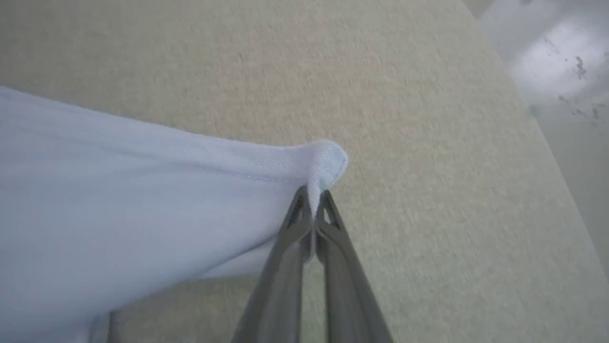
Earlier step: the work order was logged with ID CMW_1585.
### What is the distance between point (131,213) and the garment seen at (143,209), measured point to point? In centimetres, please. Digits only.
0.7

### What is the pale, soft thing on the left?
It is a piece of pale fabric, possibly a garment or a cloth.

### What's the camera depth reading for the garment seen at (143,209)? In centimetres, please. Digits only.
13.4

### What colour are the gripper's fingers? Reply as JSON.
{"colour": "dark grey"}

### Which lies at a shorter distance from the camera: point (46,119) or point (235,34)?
point (46,119)

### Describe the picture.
A gripper with two dark fingers pinches the corner of a pale cloth over a beige surface, with a shiny grey area at the upper right.

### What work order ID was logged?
CMW_1585

